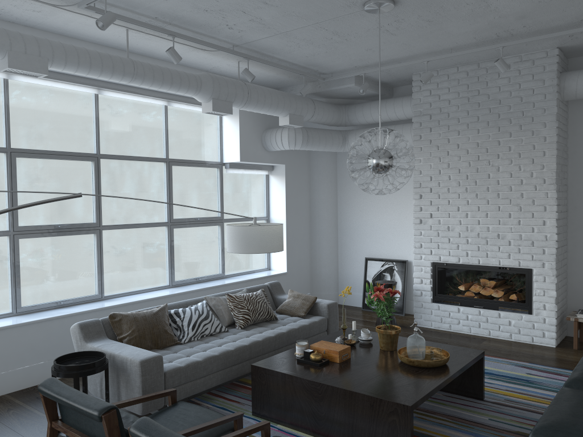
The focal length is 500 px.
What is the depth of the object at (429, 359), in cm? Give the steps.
Edge pixels: (398, 358), (449, 355)
Real size ≈ 38.8 cm
Apparent size = √((449 − 398)² + (358 − 355)²) = 51 px
Distance = focal length × real size / apparent size = 500 × 38.8 / 51 = 380.4 cm
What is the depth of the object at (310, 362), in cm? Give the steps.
Edge pixels: (296, 360), (329, 363)
Real size ≈ 25.1 cm
Apparent size = √((329 − 296)² + (363 − 360)²) = 33 px
Distance = focal length × real size / apparent size = 500 × 25.1 / 33 = 380.3 cm
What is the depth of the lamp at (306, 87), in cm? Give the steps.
Edge pixels: (304, 76), (299, 93)
Real size ≈ 21.5 cm
Apparent size = √((304 − 299)² + (93 − 76)²) = 18 px
Distance = focal length × real size / apparent size = 500 × 21.5 / 18 = 597.2 cm
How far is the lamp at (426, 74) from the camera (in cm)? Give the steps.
Edge pixels: (426, 61), (423, 84)
Real size ≈ 26.2 cm
Apparent size = √((426 − 423)² + (84 − 61)²) = 23 px
Distance = focal length × real size / apparent size = 500 × 26.2 / 23 = 569.6 cm
